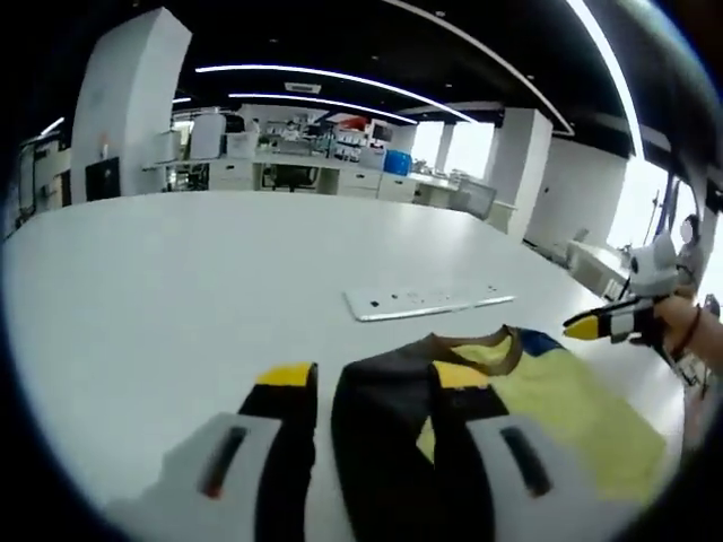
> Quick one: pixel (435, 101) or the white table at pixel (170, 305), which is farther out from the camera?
pixel (435, 101)
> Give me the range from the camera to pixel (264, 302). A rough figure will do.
approx. 253 mm
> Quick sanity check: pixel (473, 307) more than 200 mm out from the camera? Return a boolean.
true
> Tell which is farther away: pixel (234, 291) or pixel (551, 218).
pixel (551, 218)
